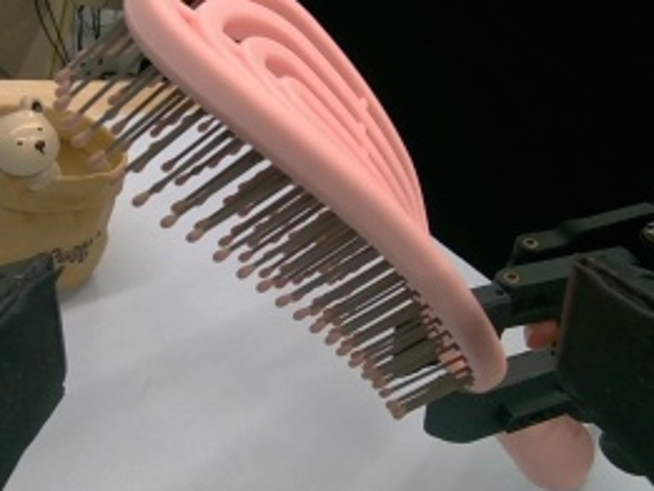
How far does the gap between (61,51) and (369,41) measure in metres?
0.95

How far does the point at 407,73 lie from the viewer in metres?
1.07

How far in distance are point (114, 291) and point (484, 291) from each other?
203mm

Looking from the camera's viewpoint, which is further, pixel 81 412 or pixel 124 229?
pixel 124 229

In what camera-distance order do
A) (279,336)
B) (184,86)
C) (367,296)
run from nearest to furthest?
(184,86)
(367,296)
(279,336)

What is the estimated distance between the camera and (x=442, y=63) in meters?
1.03

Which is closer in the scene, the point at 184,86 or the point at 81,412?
the point at 184,86

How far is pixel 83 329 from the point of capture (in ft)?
0.87

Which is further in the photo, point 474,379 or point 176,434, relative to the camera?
point 176,434

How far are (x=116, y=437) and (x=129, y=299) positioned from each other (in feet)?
0.29

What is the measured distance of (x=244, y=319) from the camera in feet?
1.08

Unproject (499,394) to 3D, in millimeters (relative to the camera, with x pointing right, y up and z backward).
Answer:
(47, -41, -156)

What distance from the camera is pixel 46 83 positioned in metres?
0.48

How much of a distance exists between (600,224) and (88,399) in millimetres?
223

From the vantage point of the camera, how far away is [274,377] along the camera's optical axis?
0.30 metres

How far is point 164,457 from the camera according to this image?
0.23 metres

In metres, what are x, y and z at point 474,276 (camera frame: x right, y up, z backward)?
(0.134, -0.029, -0.524)

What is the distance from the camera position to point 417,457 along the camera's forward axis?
0.31 metres

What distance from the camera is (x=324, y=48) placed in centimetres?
12.6

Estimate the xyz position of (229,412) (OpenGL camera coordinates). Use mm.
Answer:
(-50, -84, -270)

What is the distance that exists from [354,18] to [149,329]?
970 mm

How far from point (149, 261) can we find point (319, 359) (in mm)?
122

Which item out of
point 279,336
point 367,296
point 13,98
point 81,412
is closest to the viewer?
point 367,296
